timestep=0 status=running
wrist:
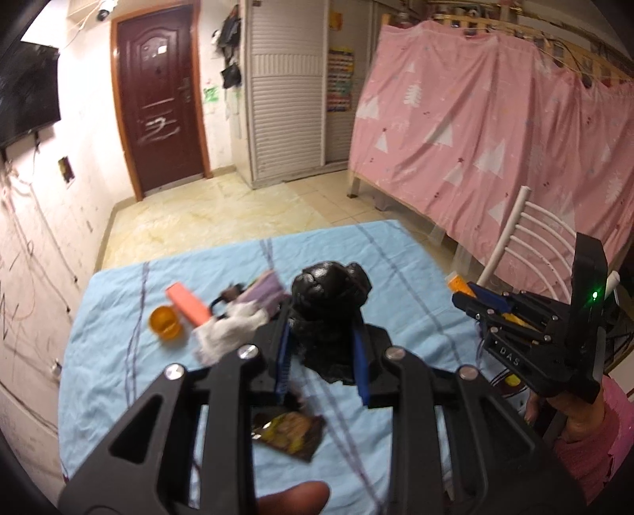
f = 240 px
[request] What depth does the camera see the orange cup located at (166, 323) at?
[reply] The depth of the orange cup located at (166, 323) is 24 centimeters.
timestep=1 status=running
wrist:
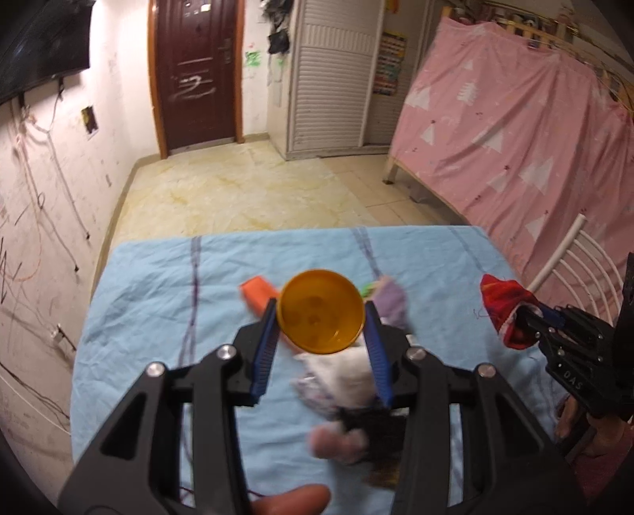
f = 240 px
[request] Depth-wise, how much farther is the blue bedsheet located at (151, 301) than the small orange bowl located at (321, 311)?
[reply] The front-to-back separation from the small orange bowl located at (321, 311) back to the blue bedsheet located at (151, 301) is 9 centimeters.
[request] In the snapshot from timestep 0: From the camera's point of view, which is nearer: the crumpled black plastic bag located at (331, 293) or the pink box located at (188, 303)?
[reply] Looking at the crumpled black plastic bag located at (331, 293) and the pink box located at (188, 303), the camera sits closer to the crumpled black plastic bag.
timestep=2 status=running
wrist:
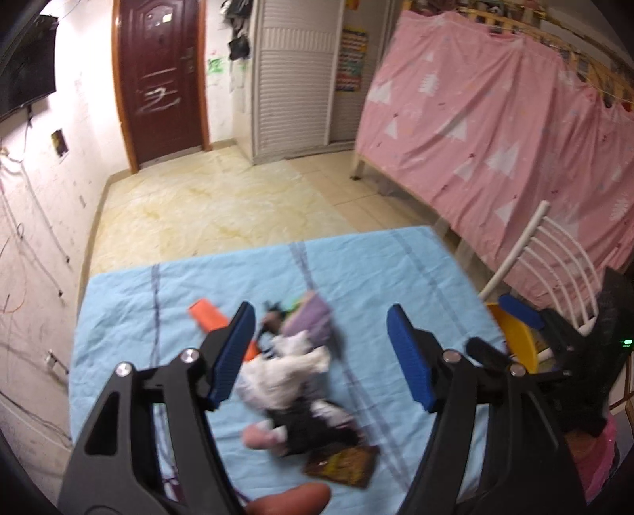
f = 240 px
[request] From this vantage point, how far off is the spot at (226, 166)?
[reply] The distance between the lens and the spot at (226, 166) is 199 centimeters.
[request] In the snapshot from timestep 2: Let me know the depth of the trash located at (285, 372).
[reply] From the look of it, the trash located at (285, 372) is 17 centimeters from the camera.
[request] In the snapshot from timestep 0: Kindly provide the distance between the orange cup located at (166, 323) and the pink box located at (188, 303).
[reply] The distance from the orange cup located at (166, 323) to the pink box located at (188, 303) is 4 centimeters.
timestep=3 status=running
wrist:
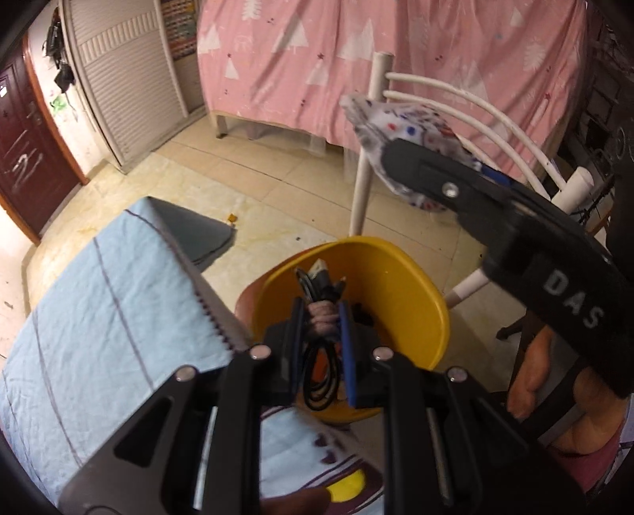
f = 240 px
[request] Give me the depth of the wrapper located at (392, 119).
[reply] Looking through the camera, the wrapper located at (392, 119) is about 9 centimeters away.
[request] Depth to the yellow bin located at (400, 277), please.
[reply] The yellow bin located at (400, 277) lies at roughly 33 centimeters from the camera.
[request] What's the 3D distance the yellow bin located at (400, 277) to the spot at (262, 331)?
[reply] The distance from the yellow bin located at (400, 277) to the spot at (262, 331) is 20 centimeters.
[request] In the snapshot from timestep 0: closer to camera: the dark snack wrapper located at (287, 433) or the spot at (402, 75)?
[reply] Between the spot at (402, 75) and the dark snack wrapper located at (287, 433), the nearer to the camera turns out to be the dark snack wrapper located at (287, 433).
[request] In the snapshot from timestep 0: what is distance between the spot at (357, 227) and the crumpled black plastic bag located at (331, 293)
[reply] From the spot at (357, 227) to the crumpled black plastic bag located at (331, 293) it is 34 centimeters.
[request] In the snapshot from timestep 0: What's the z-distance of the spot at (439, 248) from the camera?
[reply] The estimated depth of the spot at (439, 248) from the camera is 154 centimeters.
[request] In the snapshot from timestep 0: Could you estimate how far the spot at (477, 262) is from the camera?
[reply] The camera is separated from the spot at (477, 262) by 125 centimeters.
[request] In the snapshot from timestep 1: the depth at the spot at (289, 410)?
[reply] The camera sees the spot at (289, 410) at a depth of 16 centimeters.
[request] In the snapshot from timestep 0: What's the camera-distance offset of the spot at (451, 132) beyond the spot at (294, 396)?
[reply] Measured from the camera, the spot at (451, 132) sits behind the spot at (294, 396) by 98 centimeters.
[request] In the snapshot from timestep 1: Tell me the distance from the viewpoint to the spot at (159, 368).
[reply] The distance between the lens and the spot at (159, 368) is 6 centimeters.
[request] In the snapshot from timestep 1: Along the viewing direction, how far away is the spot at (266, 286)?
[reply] The range from the camera to the spot at (266, 286) is 22 centimeters.
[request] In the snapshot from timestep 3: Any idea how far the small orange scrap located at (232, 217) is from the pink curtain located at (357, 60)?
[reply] Measured point to point, the small orange scrap located at (232, 217) and the pink curtain located at (357, 60) are 97 centimeters apart.
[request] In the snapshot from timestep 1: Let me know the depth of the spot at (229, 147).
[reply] The spot at (229, 147) lies at roughly 219 centimeters from the camera.
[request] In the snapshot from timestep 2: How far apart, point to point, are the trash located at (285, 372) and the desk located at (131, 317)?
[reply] The straight-line distance between the trash located at (285, 372) and the desk located at (131, 317) is 21 centimeters.
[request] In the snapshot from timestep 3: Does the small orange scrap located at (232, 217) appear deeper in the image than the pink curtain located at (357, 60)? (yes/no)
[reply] Yes
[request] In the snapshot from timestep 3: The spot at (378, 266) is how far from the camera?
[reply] Measured from the camera, the spot at (378, 266) is 35 centimeters away.
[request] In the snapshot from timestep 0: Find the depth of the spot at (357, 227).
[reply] The estimated depth of the spot at (357, 227) from the camera is 42 centimeters.
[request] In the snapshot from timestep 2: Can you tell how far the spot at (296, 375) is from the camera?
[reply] The spot at (296, 375) lies at roughly 17 centimeters from the camera.
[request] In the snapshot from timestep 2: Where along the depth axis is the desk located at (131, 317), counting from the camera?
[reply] The distance from the camera to the desk located at (131, 317) is 23 centimeters.
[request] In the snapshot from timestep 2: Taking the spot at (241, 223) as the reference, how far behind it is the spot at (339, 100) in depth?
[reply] The offset in depth of the spot at (339, 100) relative to the spot at (241, 223) is 54 centimeters.
